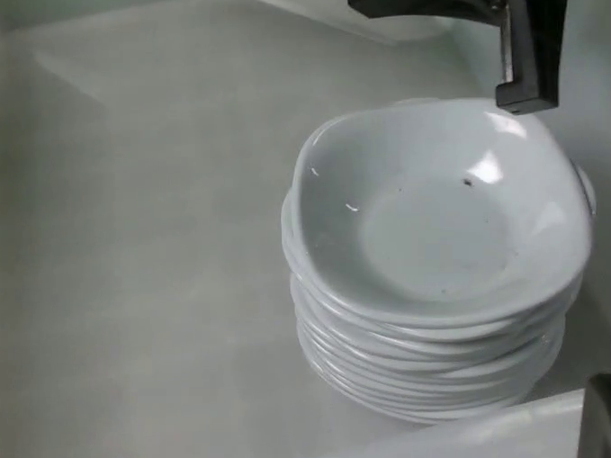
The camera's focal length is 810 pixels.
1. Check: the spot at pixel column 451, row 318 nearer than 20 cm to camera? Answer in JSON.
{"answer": false}
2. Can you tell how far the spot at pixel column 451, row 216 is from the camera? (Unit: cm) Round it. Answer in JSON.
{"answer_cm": 37}
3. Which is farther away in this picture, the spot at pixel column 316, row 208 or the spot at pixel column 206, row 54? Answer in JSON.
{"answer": "spot at pixel column 206, row 54"}
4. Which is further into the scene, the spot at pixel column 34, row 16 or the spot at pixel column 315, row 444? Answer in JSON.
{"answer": "spot at pixel column 34, row 16"}
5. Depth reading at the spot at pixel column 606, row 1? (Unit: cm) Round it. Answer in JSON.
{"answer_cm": 39}
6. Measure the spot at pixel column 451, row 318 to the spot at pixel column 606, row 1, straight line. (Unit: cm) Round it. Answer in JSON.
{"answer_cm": 18}
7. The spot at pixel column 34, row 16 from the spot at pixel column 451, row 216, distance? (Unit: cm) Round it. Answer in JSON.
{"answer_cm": 42}
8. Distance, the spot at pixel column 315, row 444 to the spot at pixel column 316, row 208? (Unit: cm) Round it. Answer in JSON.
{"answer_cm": 13}
